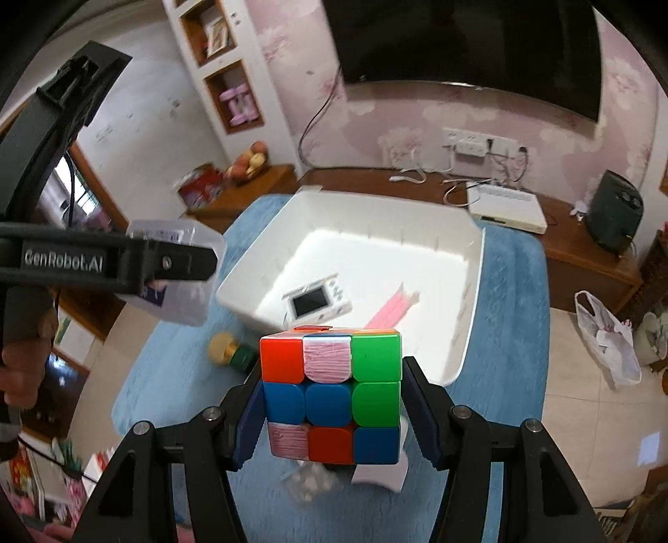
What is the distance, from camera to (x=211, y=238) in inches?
5.14

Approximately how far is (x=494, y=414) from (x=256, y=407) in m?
0.272

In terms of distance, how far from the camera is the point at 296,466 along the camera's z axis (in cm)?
24.7

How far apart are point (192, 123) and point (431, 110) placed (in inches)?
82.16

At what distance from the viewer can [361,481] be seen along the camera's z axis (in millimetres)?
225

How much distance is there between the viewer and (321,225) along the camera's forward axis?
45.7cm

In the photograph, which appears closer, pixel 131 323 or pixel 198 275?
pixel 198 275

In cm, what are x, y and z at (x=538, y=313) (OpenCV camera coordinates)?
(28.2, 2.6, 28.2)

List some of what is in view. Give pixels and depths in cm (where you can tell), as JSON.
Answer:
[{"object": "beige cap", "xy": [232, 353], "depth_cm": 31.7}, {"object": "bin", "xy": [471, 301], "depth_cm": 24.5}, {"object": "small clear bag", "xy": [309, 480]}]

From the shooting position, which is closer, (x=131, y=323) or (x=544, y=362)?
(x=544, y=362)

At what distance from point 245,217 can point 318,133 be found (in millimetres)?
794

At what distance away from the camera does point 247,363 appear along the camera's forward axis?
30.9 cm

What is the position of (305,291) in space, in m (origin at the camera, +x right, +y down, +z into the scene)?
(-0.046, -0.005, 0.362)

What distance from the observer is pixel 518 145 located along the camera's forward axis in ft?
2.386

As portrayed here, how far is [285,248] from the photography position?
0.423 meters

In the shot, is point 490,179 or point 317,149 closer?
point 490,179

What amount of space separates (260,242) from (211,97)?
1.161 m

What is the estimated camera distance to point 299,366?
0.298ft
